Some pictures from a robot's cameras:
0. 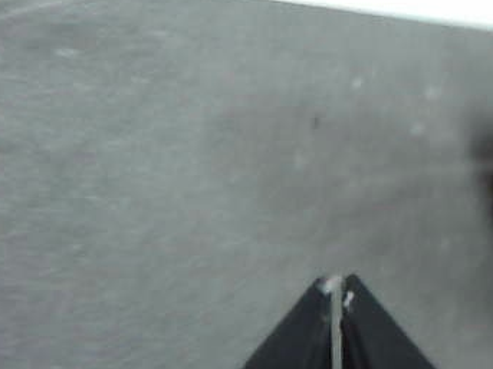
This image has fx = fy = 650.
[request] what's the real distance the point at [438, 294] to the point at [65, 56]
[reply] approximately 362 mm
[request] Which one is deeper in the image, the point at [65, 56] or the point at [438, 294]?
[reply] the point at [65, 56]
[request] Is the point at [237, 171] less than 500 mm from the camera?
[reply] yes
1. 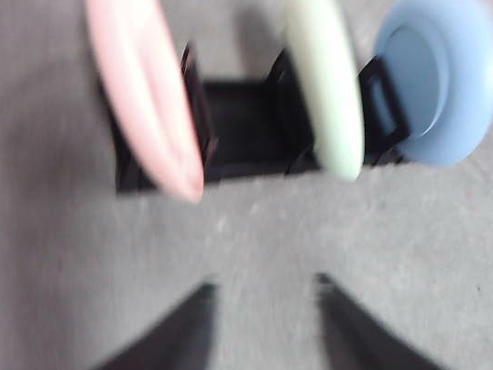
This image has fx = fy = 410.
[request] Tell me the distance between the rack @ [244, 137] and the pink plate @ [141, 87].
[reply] approximately 224 mm
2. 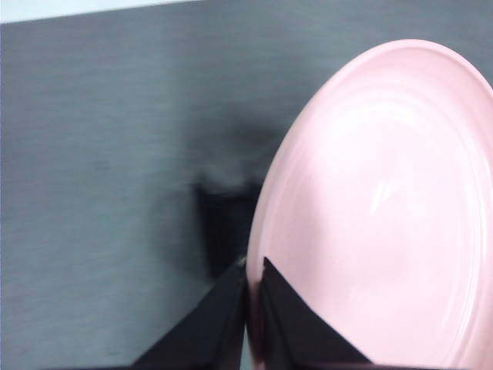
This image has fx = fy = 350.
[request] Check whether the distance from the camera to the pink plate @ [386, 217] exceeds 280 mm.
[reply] no
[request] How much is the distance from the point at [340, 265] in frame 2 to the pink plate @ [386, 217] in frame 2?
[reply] approximately 43 mm
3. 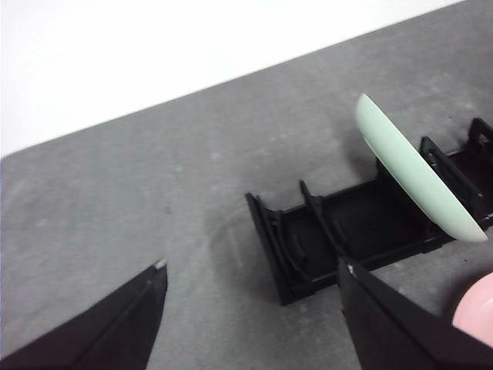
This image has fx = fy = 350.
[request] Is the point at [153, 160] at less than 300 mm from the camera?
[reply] no
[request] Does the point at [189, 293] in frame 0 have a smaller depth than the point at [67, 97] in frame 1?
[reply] yes
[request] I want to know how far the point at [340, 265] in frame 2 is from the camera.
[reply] approximately 169 mm
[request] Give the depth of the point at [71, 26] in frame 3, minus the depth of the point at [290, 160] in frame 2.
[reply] 453 mm
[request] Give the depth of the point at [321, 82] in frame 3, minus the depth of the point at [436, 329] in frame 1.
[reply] 199 mm
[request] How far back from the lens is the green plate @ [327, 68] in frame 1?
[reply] approximately 318 mm
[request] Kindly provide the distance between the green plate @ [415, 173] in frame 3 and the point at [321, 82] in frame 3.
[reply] approximately 410 mm
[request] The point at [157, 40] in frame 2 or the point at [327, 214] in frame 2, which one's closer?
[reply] the point at [327, 214] in frame 2
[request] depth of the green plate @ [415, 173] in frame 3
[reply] approximately 305 mm
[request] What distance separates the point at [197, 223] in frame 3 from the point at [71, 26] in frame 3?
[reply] approximately 397 mm
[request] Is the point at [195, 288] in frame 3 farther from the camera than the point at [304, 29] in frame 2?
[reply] no
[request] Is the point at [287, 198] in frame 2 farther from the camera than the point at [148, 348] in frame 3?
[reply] yes
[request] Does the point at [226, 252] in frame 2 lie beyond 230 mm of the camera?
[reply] yes
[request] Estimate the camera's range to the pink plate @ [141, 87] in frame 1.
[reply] approximately 248 mm
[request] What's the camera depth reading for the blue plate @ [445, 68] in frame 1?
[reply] approximately 390 mm
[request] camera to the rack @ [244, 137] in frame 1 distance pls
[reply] approximately 464 mm
